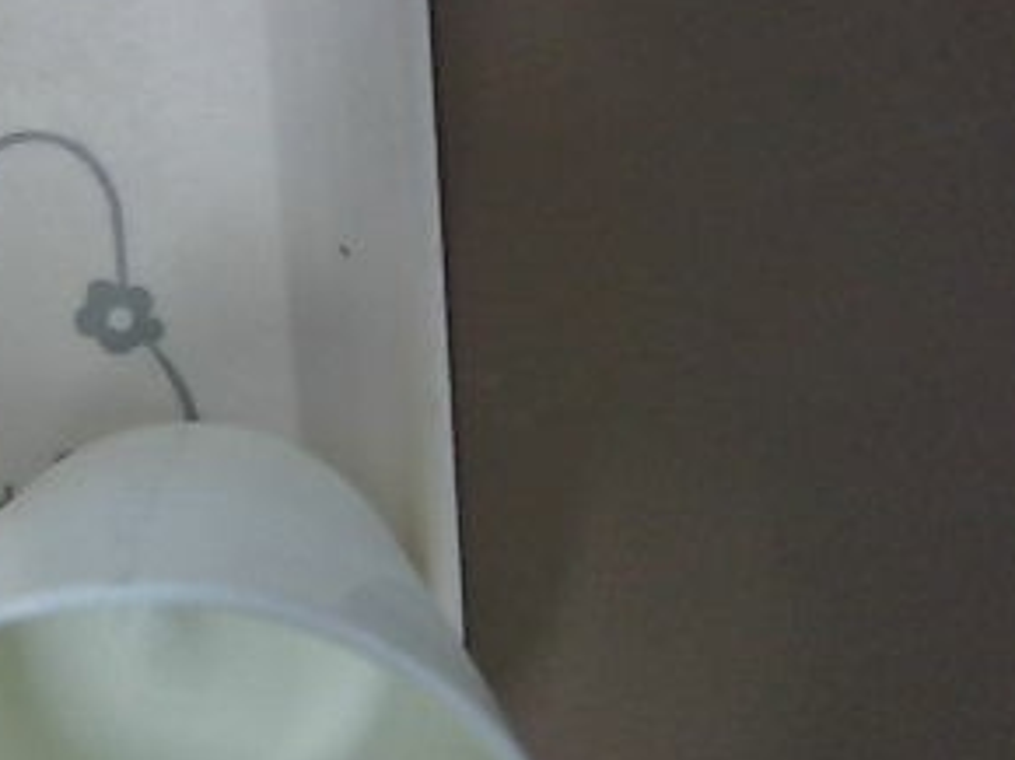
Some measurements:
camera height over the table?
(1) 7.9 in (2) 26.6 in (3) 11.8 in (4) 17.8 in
1

